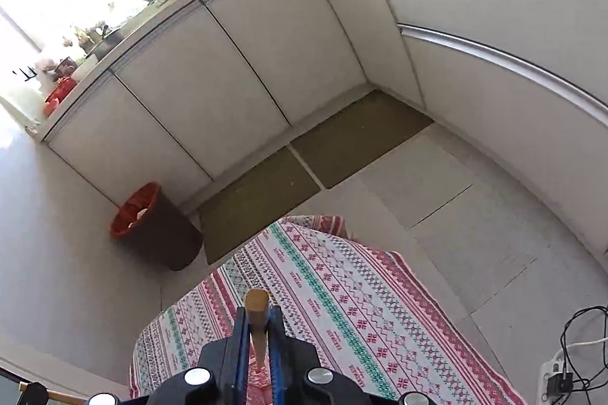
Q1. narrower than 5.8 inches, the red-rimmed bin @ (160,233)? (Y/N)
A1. N

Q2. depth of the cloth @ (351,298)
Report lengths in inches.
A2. 18.7 inches

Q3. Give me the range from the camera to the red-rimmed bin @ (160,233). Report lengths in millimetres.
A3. 1079 millimetres

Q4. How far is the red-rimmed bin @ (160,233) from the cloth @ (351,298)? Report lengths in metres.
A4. 0.799 metres

